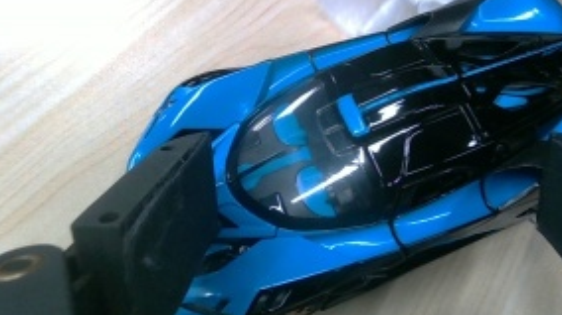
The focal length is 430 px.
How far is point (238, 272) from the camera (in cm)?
8.4
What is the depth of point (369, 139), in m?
0.09
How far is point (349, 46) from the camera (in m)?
0.10
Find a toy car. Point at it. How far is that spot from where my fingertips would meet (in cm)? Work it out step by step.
Where the fingertips would meet: at (373, 159), depth ≈ 11.4 cm
Toy car: at (378, 131), depth ≈ 9.1 cm
Forward = object depth - fingertip depth = 9.1 - 11.4 = -2.3 cm
Right of the fingertips ≈ -0.1 cm
Down from the fingertips ≈ -0.7 cm
Total distance = sqrt(forward^2 + right^2 + down^2) = sqrt((-2.3)^2 + (-0.1)^2 + (-0.7)^2) = 2.4 cm
